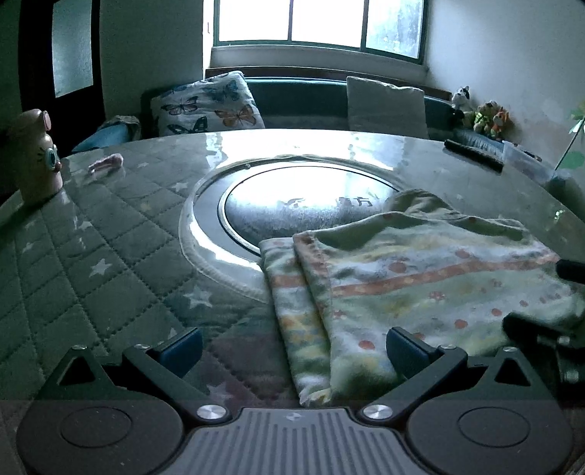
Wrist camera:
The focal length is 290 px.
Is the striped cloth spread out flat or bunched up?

It is loosely folded and bunched up.

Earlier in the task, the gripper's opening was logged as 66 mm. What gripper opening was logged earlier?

66 mm

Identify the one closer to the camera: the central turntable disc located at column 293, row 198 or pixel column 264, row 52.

central turntable disc located at column 293, row 198

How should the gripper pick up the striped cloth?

Pinch a fold and lift gently

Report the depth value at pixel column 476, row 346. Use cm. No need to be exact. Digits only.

14

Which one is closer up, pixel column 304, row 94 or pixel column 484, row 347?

pixel column 484, row 347

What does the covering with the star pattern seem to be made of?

It seems to be made of quilted fabric.

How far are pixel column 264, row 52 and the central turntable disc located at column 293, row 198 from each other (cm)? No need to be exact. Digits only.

245

